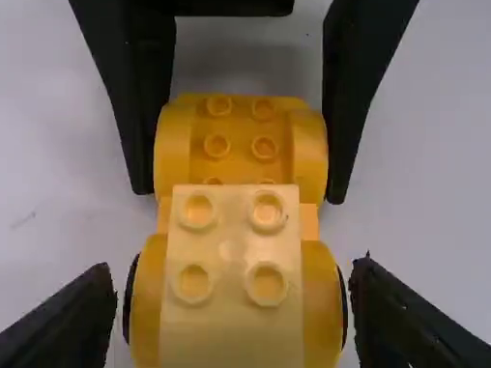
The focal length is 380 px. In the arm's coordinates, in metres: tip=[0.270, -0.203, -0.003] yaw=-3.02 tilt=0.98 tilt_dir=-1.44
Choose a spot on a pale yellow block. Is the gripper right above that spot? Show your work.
Pale yellow block: at (232, 281)
Going straight down, the gripper lands at: (233, 282)
Offset right in the picture: about 0.000 m
Offset up in the picture: about 0.000 m
Picture right, in the arm's axes = (cos(yaw), sin(yaw)) = (cos(-3.02), sin(-3.02)) = (-0.993, -0.121)
Picture up, in the arm's axes = (-sin(yaw), cos(yaw)) = (0.121, -0.993)
Move = offset right * picture right + offset up * picture up = 0.000 * (-0.993, -0.121) + 0.000 * (0.121, -0.993) = (0.000, 0.000) m
Target = tip + move = (0.270, -0.203) + (0.000, 0.000) = (0.270, -0.203) m
Distance to move = sqrt(0.000^2 + 0.000^2) = 0.000 m
Lined up (within 0.02 m)? 0.000 < 0.02, so yes
